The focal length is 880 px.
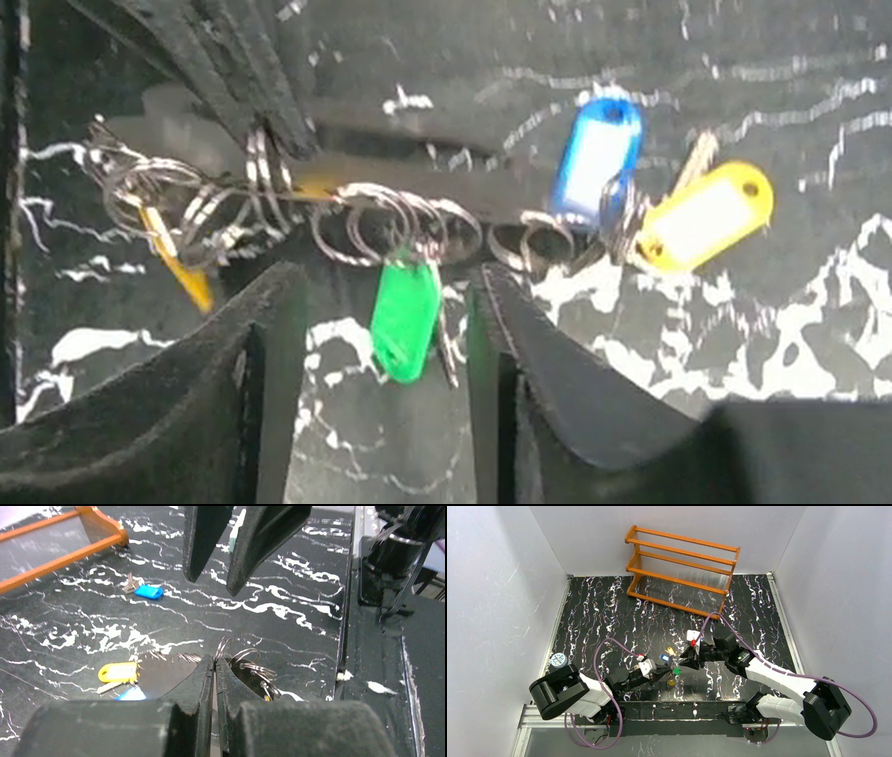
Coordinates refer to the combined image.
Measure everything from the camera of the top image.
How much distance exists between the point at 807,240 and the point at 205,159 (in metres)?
0.194

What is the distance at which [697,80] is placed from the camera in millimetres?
298

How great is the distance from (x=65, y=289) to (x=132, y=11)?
0.478 feet

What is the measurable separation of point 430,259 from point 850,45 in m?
0.166

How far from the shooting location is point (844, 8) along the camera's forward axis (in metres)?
0.305

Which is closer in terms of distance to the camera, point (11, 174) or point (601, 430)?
point (601, 430)

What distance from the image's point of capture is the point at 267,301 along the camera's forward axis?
4.86 inches

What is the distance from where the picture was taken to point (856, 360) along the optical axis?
0.276 meters

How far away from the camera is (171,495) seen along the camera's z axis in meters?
0.073

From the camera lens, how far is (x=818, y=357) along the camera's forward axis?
0.907ft

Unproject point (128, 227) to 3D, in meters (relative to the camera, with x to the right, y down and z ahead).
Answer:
(-0.104, -0.008, 0.283)

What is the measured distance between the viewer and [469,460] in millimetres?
269

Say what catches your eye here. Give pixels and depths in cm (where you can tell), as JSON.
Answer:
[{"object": "dangling green key", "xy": [402, 315], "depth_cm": 26.6}, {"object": "keyring", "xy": [388, 227]}]

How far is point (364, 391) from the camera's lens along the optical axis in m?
0.273

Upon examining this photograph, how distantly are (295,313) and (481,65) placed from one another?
6.97 inches

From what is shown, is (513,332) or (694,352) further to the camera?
(694,352)

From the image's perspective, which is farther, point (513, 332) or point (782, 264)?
point (782, 264)

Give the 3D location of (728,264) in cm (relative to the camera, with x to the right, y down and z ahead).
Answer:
(9.0, 0.4, 28.3)
